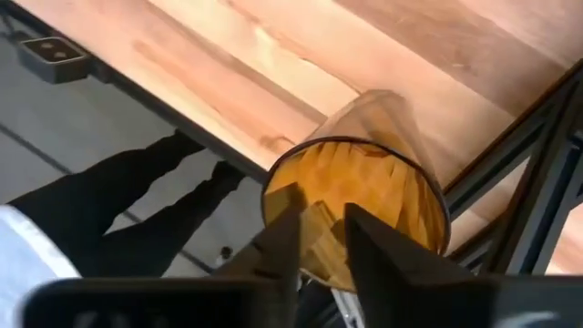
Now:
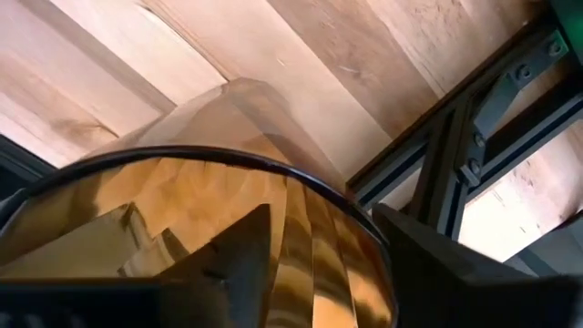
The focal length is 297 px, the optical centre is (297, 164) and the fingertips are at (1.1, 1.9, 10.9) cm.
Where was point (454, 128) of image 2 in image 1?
[574, 99]
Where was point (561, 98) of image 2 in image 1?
out of view
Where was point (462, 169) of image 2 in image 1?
[577, 136]
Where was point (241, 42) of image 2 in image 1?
[366, 65]
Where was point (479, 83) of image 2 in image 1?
out of view
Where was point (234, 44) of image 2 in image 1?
[360, 67]
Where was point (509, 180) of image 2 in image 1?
out of view
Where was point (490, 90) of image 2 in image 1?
out of view
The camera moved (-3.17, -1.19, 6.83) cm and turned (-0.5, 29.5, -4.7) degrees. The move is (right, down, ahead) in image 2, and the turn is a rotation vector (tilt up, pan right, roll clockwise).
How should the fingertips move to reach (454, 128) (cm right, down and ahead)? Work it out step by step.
Match in image 1: (574, 99)
Lens distortion: small
Without the rotation = (574, 99) rotated by (0.5, -29.5, 4.7) degrees = (372, 125)
Parallax in x = 372 - 454 = -82 px
Pixels from centre = 372 - 297 = 75 px
Depth = (focal length · move right - pixels from centre · move ahead) / parallax = (297 · (-3.17) - 75 · 6.83) / (-82) = (-941.49 - 512.25) / (-82) = -1453.74 / (-82) = 17.7 cm
Right of the camera = (x - centre x) · depth / focal length = (454 - 297) · 17.7 / 297 = 9.4 cm
Down from the camera = (y - centre y) · depth / focal length = (128 - 164) · 17.7 / 297 = -2.1 cm
From the fingertips = (right, down, depth) - fingertips = (9.4, -2.1, 17.7) - (1.1, 1.9, 10.9) = (8.3, -4.0, 6.8) cm
If I closed now, would that point be between the fingertips? no
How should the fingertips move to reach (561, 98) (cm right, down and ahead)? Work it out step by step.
Match in image 1: out of view, so can't triangulate
Estimated depth ≈ 19.9 cm
Right of the camera ≈ 18.0 cm
Down from the camera ≈ -4.4 cm
From the fingertips = (right, down, depth) - fingertips = (18.0, -4.4, 19.9) - (1.1, 1.9, 10.9) = (16.9, -6.3, 9.0) cm
If I closed now, would that point be between the fingertips? no
